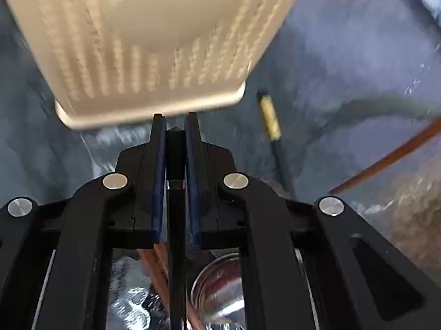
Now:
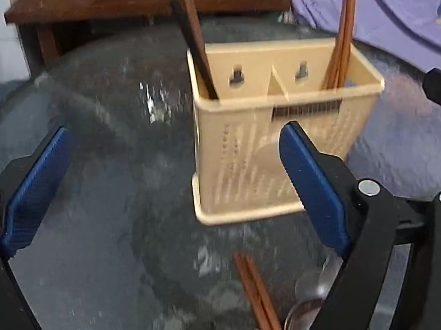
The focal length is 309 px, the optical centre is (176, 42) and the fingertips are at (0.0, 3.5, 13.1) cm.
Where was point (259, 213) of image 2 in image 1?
[151, 112]
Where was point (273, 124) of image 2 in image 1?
out of view
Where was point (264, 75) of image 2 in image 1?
out of view
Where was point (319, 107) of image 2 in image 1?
out of view
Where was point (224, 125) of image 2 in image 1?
out of view
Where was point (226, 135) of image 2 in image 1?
out of view
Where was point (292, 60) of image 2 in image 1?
out of view
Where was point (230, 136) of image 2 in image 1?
out of view
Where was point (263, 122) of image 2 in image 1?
out of view
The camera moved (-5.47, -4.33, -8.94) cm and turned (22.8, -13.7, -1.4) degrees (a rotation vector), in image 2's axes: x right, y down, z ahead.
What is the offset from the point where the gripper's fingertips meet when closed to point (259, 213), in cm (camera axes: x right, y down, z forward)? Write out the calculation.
Same point in image 1: (151, 112)
Lens distortion: too large to triangulate
Estimated depth ≈ 25.8 cm
Right of the camera ≈ 8.0 cm
Down from the camera ≈ 16.6 cm
Offset = (right, down, depth) - fingertips = (8.0, 16.6, 25.8) - (0.0, 3.5, 13.1) = (8.0, 13.1, 12.7) cm
If I closed now, would that point be between the fingertips? no
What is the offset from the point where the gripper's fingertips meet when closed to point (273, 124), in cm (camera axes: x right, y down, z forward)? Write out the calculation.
Same point in image 1: out of view, so can't triangulate
Estimated depth ≈ 19.2 cm
Right of the camera ≈ 6.4 cm
Down from the camera ≈ 5.5 cm
Offset = (right, down, depth) - fingertips = (6.4, 5.5, 19.2) - (0.0, 3.5, 13.1) = (6.4, 2.0, 6.1) cm
If I closed now, would that point be between the fingertips? no
